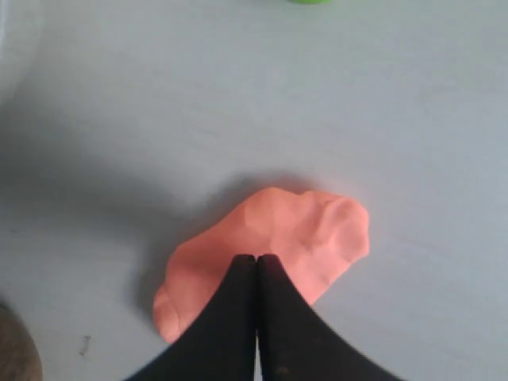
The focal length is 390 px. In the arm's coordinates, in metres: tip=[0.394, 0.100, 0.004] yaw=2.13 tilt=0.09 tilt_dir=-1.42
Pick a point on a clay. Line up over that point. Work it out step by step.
Clay: pixel (314, 229)
Where the gripper would land: (261, 247)
Offset right in the picture ≈ 0.017 m
Offset up in the picture ≈ 0.013 m
Picture right, in the arm's axes = (cos(yaw), sin(yaw)) = (cos(2.13), sin(2.13)) = (-0.531, 0.848)
Picture up, in the arm's axes = (-sin(yaw), cos(yaw)) = (-0.848, -0.531)
Move = offset right × picture right + offset up × picture up = 0.017 × (-0.531, 0.848) + 0.013 × (-0.848, -0.531) = (-0.020, 0.008) m
Goal = tip + move = (0.394, 0.100) + (-0.020, 0.008) = (0.374, 0.108) m
Length of the move = √((-0.020)² + 0.008²) = 0.022 m
Lined up already (within 0.02 m)? 0.022 ≥ 0.02, so no
